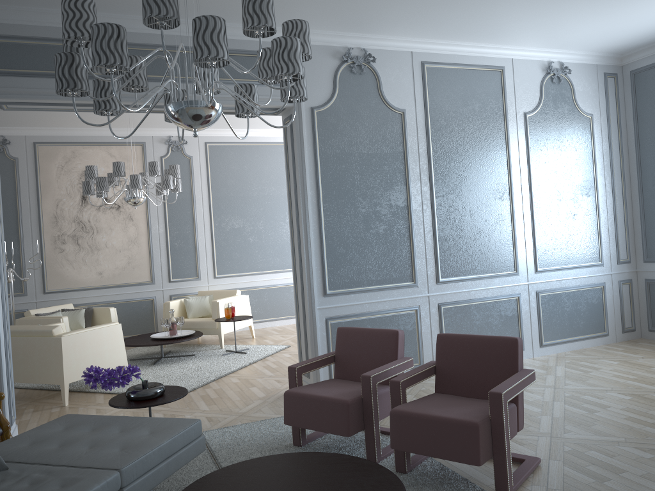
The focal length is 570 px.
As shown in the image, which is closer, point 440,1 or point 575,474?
point 575,474

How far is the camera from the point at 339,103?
439cm

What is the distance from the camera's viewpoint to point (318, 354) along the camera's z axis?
425 centimetres

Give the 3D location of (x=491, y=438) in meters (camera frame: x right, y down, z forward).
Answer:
(0.72, 0.89, 2.48)

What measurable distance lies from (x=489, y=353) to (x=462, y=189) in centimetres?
219

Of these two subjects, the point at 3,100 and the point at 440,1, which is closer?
the point at 3,100

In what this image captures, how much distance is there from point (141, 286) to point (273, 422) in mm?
4162

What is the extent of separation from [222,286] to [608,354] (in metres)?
4.73

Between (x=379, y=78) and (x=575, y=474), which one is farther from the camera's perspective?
(x=379, y=78)

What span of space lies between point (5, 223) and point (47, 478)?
5.49 metres

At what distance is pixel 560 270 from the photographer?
5.16 meters

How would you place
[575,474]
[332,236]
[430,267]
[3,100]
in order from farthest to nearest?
[430,267]
[332,236]
[3,100]
[575,474]

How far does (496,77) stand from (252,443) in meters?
3.62

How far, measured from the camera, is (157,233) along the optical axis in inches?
290

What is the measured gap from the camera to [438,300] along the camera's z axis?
4671mm

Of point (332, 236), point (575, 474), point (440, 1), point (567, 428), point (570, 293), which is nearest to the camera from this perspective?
point (575, 474)

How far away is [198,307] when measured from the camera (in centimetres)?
691

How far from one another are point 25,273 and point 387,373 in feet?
17.8

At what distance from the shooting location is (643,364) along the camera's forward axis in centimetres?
453

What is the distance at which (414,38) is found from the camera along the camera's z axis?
457 centimetres

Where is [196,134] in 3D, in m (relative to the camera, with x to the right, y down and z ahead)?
(-0.53, -0.41, 2.28)

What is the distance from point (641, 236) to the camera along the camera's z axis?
544 cm

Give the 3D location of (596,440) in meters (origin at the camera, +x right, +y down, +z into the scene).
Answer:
(1.45, 1.10, 3.05)
